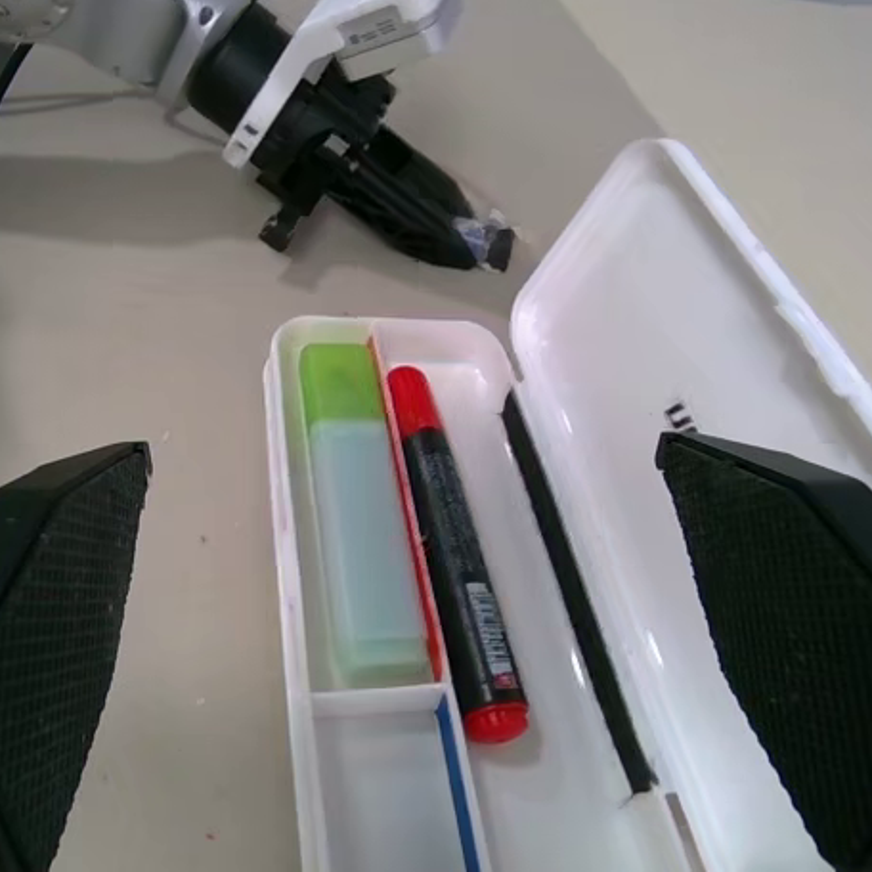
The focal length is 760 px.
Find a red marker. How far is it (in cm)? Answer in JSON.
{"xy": [492, 698], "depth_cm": 19.3}
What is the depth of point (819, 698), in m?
0.071
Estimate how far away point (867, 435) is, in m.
0.160
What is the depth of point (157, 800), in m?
0.184
